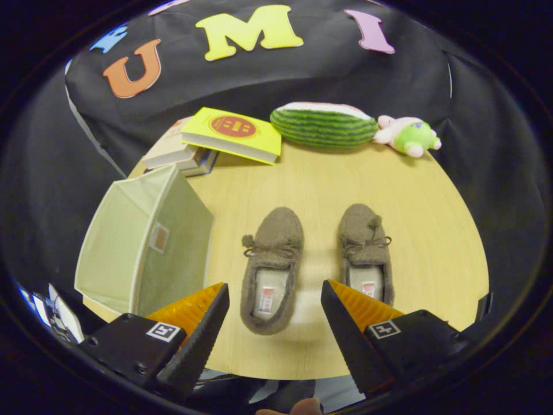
Prompt: Quick one: depth of the storage box near (146, 242)? In m, please. Leave out the unit.
Response: 0.187

Prompt: From this vantage point, how far off is pixel (241, 180)? In m, please. Leave out the unit.
Response: 0.481

Prompt: If you measured from the camera, would pixel (222, 210) or pixel (147, 249) be closer?
Response: pixel (147, 249)

Prompt: Which is at less depth: pixel (115, 256) or pixel (277, 87)?
Response: pixel (115, 256)

Prompt: So how far away from us is pixel (218, 268) in this picture? In m, please. Leave out the unit.
Response: 0.319

